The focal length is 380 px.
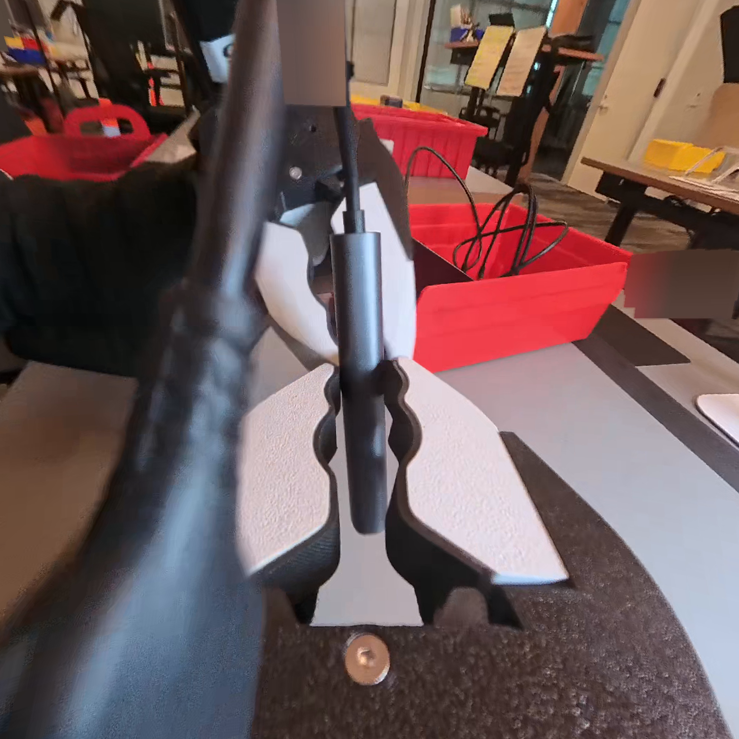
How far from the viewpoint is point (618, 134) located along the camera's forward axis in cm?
468.3

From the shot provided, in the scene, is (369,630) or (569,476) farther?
(569,476)

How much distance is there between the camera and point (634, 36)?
14.718ft

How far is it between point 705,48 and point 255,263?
578.3cm

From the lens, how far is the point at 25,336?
32.9cm

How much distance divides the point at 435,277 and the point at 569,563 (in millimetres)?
393

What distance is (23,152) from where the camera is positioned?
0.833 metres

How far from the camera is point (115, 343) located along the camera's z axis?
0.330 metres

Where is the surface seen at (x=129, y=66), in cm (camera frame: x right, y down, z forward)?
(-191.6, -240.1, 317.7)

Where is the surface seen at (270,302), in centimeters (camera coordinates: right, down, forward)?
(-4.3, -2.9, 16.9)

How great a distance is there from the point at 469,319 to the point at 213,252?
0.297 m

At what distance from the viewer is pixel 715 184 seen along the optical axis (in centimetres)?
169.6

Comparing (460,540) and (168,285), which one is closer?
(460,540)

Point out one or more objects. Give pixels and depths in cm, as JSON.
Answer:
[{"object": "red bin", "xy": [517, 311], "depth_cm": 36.8}, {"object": "dark hub", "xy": [359, 380], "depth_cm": 12.5}]

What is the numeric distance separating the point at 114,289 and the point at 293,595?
31.3 centimetres

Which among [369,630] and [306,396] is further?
[306,396]

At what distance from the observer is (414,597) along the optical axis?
8.20 inches

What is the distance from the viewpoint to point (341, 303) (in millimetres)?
120
